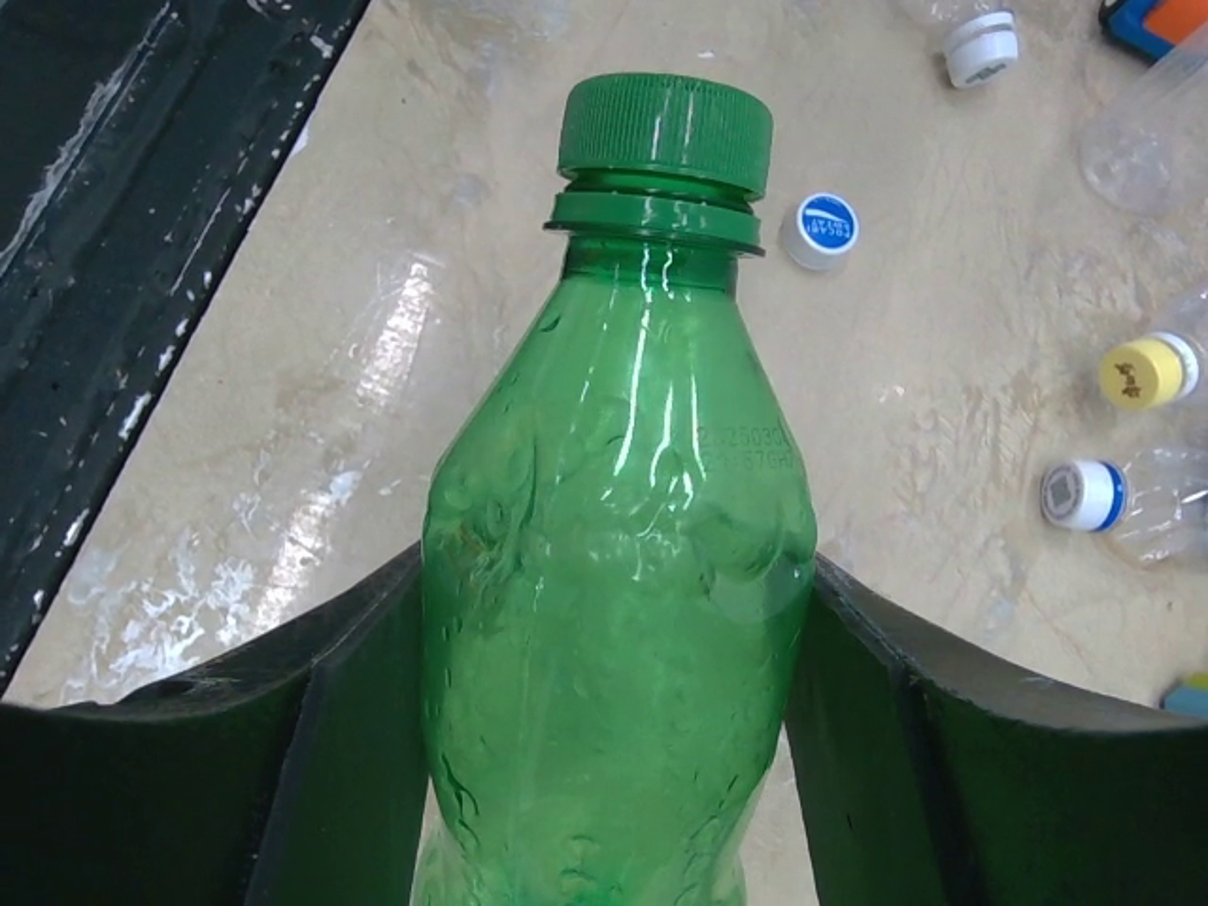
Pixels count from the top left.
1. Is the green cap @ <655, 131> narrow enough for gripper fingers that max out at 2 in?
Yes.
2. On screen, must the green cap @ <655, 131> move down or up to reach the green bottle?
Down.
